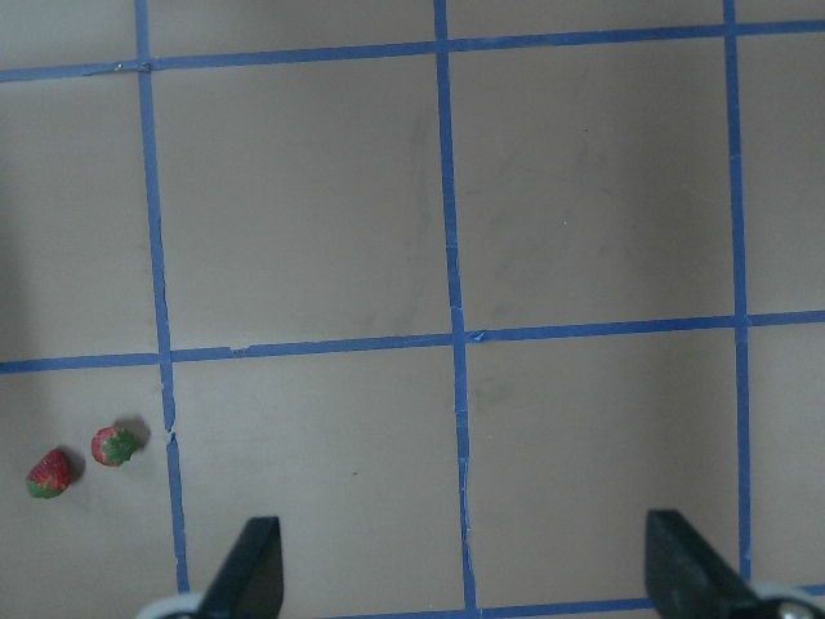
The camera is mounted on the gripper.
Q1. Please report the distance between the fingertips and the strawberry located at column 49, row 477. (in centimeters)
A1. About 44.1cm

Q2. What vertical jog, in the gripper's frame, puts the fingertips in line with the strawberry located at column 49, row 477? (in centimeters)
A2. Down by 10.7cm

